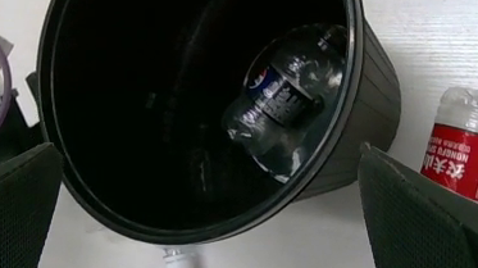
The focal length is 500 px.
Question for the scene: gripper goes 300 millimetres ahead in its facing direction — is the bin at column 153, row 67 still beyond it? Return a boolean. False
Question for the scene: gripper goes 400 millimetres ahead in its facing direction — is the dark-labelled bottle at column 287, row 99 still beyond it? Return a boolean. False
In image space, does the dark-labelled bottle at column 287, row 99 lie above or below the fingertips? Above
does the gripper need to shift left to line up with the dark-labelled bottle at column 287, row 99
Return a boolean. False
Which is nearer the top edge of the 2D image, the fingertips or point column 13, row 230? The fingertips
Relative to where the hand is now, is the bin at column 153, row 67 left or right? left
